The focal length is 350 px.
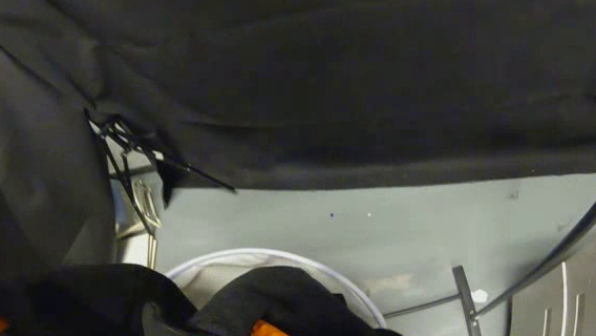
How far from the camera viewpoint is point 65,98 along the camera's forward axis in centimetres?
71.5

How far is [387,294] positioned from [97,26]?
3.866 feet

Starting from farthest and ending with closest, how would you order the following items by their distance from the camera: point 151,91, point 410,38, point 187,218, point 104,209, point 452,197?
point 187,218
point 452,197
point 104,209
point 151,91
point 410,38

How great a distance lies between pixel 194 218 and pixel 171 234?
0.120 metres

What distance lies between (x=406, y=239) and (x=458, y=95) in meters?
0.560

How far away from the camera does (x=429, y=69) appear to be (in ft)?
2.235

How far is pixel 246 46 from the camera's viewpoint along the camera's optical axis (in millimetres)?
667

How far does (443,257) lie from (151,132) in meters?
1.022

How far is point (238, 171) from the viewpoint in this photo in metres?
1.090

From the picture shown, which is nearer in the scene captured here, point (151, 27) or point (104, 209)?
point (151, 27)

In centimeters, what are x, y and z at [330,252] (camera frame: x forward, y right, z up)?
(110.1, 11.7, -32.1)

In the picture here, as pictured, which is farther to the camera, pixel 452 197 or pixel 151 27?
pixel 452 197

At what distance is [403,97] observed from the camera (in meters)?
0.763

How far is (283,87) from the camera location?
2.531ft

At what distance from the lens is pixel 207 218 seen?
1.247 m

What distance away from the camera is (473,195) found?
3.467ft

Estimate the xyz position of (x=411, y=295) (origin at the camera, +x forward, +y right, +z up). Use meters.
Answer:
(0.957, 0.381, -0.451)

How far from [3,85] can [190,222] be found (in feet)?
2.905

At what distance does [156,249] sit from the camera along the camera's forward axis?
3.929 feet

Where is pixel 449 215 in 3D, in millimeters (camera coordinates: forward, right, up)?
(1051, 524, -180)

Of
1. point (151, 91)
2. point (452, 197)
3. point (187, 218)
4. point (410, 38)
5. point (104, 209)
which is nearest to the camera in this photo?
point (410, 38)

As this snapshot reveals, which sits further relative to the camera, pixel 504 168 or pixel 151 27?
pixel 504 168

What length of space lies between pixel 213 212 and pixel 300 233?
0.358m
